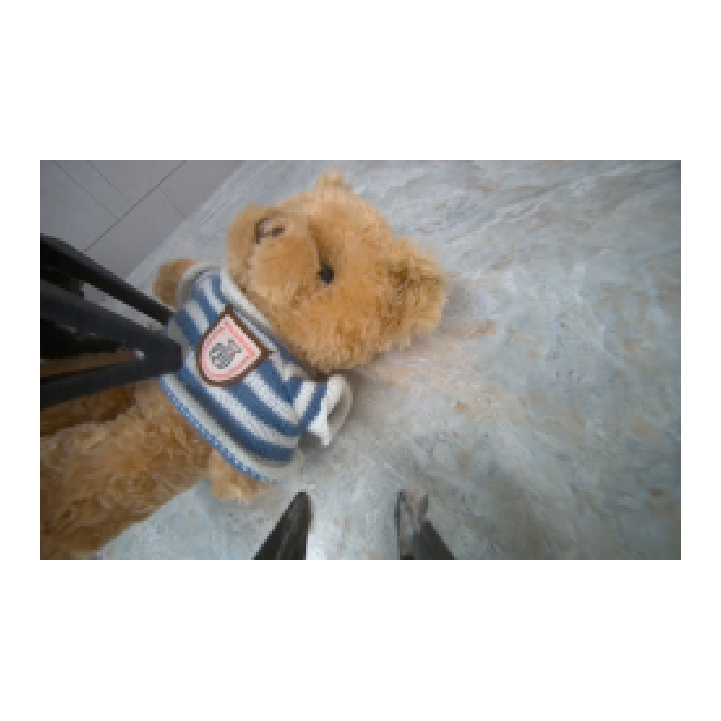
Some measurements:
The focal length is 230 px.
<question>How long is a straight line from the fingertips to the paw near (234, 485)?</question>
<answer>6.5cm</answer>
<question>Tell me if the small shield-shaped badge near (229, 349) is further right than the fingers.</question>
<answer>nope</answer>
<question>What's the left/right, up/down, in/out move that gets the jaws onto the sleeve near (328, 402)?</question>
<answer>left: 1.0cm; up: 1.8cm; forward: 4.3cm</answer>
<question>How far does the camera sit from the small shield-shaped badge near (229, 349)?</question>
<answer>12.3cm</answer>
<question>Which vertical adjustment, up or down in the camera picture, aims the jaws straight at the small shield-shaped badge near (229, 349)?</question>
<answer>up</answer>
